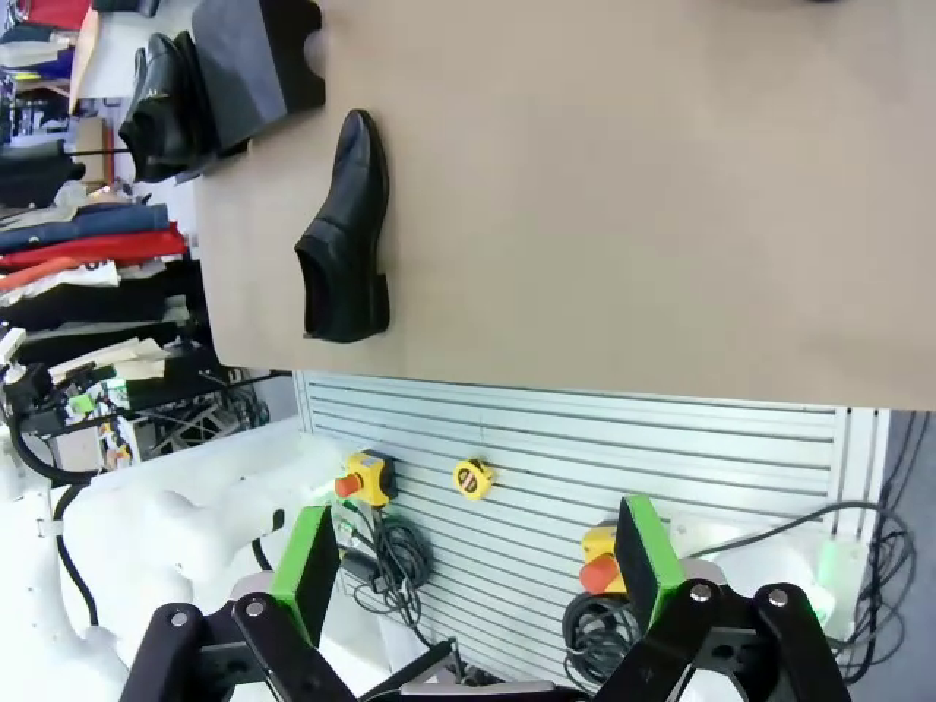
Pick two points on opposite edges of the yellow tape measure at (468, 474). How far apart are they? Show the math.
True size ~ 6.1 cm
Opposite edges: (457, 465), (487, 491)
Size in pixels = sqrt((487 - 457)**2 + (491 - 465)**2) = 40 px
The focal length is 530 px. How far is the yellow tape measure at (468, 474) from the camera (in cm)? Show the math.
Distance from the camera = focal length * true size / size in pixels = 530 * 6.1 / 40 = 80.8 cm
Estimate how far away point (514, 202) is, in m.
0.485
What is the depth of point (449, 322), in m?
0.573
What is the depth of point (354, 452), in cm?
100.4
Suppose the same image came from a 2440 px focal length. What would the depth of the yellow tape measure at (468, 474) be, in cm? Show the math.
Distance from the camera = focal length * true size / size in pixels = 2440 * 6.1 / 40 = 372.1 cm
